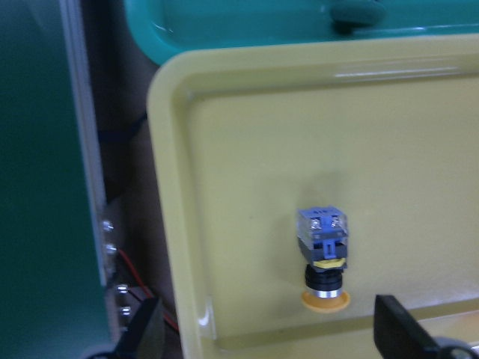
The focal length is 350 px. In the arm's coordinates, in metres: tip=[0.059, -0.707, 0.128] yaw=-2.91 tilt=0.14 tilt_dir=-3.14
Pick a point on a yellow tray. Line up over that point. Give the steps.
Yellow tray: at (363, 127)
Going straight down, the gripper lands at: (235, 234)
Gap right in the picture ≈ 0.103 m
Gap up in the picture ≈ 0.084 m
Picture right, in the arm's axes = (cos(yaw), sin(yaw)) = (cos(-2.91), sin(-2.91)) = (-0.973, -0.230)
Picture up, in the arm's axes = (-sin(yaw), cos(yaw)) = (0.230, -0.973)
Move = gap right × picture right + gap up × picture up = 0.103 × (-0.973, -0.230) + 0.084 × (0.230, -0.973) = (-0.081, -0.105) m
Goal = tip + move = (0.059, -0.707) + (-0.081, -0.105) = (-0.022, -0.812) m
Length of the move = √((-0.081)² + (-0.105)²) = 0.133 m
Lined up already (within 0.02 m)? 0.133 ≥ 0.02, so no
